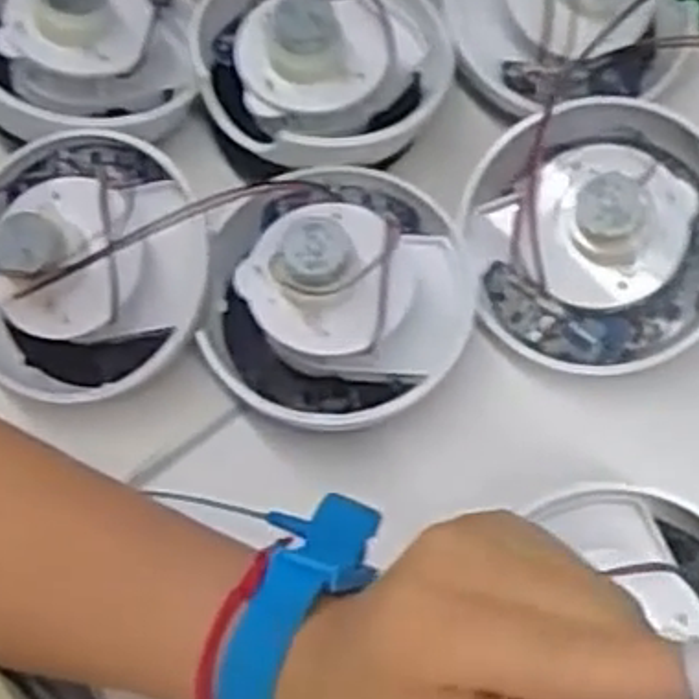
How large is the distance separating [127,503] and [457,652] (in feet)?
0.52

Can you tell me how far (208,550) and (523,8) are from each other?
0.868 feet

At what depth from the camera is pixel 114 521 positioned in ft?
1.26

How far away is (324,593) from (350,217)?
6.25 inches

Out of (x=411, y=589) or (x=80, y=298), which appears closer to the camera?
(x=411, y=589)

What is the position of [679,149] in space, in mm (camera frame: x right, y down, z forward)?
(128, -78, 461)

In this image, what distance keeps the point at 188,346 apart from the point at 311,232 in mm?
78

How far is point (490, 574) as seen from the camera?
11.28 inches

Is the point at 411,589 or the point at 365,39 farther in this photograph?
the point at 365,39

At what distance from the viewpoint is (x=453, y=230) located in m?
0.47

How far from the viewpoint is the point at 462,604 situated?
28.1cm

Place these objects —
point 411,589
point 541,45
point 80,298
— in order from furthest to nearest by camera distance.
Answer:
point 541,45
point 80,298
point 411,589

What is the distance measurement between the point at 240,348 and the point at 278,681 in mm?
175

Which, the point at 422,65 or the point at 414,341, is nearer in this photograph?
the point at 414,341

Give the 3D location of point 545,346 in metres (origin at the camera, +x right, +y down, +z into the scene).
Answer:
(0.075, -0.001, 0.456)

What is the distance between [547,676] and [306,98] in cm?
27.7

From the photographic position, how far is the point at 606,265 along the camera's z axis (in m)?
0.44

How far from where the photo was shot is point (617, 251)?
43.0 cm

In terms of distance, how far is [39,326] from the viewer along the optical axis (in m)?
0.44

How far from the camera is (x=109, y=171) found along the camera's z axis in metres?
0.46

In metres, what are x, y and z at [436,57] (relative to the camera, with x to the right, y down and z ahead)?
(0.037, -0.125, 0.504)

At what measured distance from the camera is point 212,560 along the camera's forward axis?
1.236 feet

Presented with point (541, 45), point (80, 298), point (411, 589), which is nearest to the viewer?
point (411, 589)
